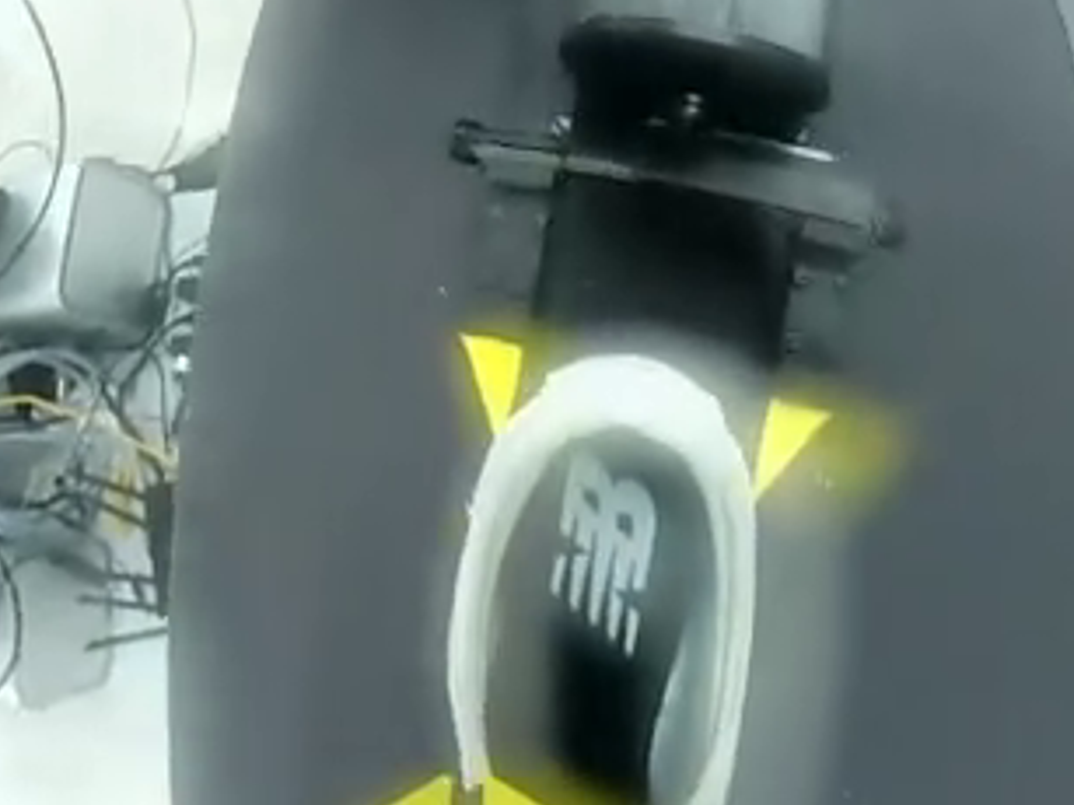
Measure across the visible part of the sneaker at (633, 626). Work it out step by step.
True span ≈ 8.0 cm
Endpoints: (457, 597), (750, 646)
Span in pixels = √((750 - 457)² + (646 - 597)²) = 297 px
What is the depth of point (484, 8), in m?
0.266
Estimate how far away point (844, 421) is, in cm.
24.5
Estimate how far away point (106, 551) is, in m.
1.022
